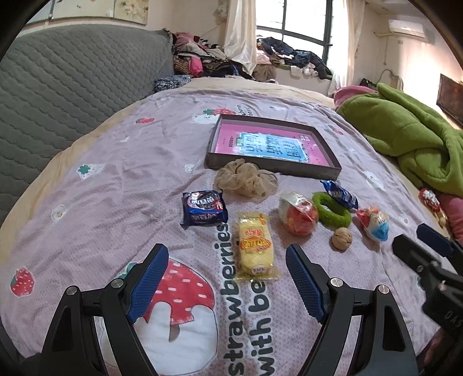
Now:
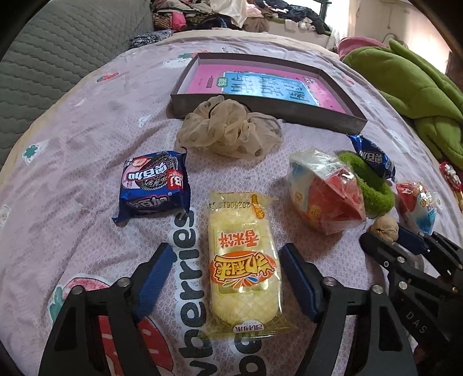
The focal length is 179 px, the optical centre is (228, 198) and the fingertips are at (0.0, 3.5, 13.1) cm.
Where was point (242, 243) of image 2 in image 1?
[255, 234]
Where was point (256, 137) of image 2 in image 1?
[262, 186]
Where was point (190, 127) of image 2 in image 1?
[225, 177]
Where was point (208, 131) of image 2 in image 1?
[236, 181]
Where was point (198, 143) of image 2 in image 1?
[229, 187]
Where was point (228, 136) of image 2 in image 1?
[247, 184]
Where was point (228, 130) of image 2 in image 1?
[247, 181]
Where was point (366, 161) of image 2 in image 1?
[333, 197]
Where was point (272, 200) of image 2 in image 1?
[270, 217]
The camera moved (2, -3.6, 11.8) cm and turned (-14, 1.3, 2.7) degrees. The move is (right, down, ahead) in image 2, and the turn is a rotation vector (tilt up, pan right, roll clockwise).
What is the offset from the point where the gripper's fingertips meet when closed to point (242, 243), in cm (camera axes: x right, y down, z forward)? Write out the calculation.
In image 1: (255, 234)
Lens distortion: small
Without the rotation = (255, 234) rotated by (14, -1.3, -2.7) degrees = (251, 189)
Disparity in y = 189 − 243 = -54 px
Pixels from centre = 189 − 198 = -9 px
Depth = (focal length × move down − pixels from centre × move ahead) ÷ disparity = (179 × (-3.6) − (-9) × 11.8) ÷ (-54) = (-644.4 − (-106.2)) ÷ (-54) = -538.2 ÷ (-54) = 10.0 cm
Right of the camera = (x − centre x) × depth ÷ focal length = (242 − 228) × 10.0 ÷ 179 = 0.8 cm
Down from the camera = (y − centre y) × depth ÷ focal length = (243 − 198) × 10.0 ÷ 179 = 2.5 cm
Offset = (right, down, depth) − fingertips = (0.8, 2.5, 10.0) − (0.0, 3.5, 13.1) = (0.8, -1.0, -3.1) cm
Between the fingers? maybe
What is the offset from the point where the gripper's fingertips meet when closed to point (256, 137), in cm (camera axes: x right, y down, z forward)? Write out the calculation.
In image 1: (262, 186)
Lens distortion: small
Without the rotation = (262, 186) rotated by (14, -1.3, -2.7) degrees = (258, 139)
Disparity in x = 258 − 256 = 2 px, too small to triangulate
Estimated depth ≈ 14.7 cm
Right of the camera ≈ 2.3 cm
Down from the camera ≈ -5.2 cm
Offset = (right, down, depth) − fingertips = (2.3, -5.2, 14.7) − (0.0, 3.5, 13.1) = (2.3, -8.7, 1.6) cm
Between the fingers? no
